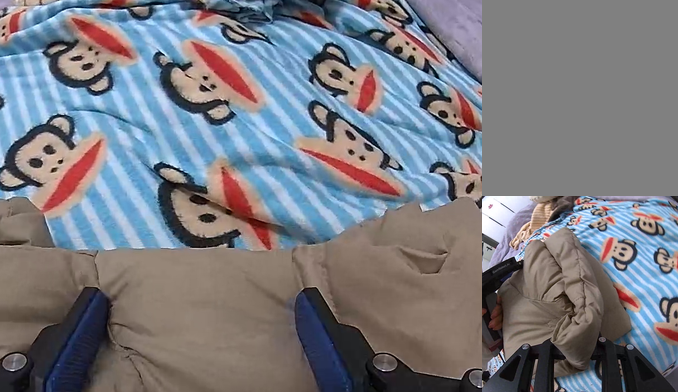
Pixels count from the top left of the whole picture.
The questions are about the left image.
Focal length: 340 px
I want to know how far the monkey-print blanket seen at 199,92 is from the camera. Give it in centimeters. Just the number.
23.5
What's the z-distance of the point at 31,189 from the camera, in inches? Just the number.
7.6
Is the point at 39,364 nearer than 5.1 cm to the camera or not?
no
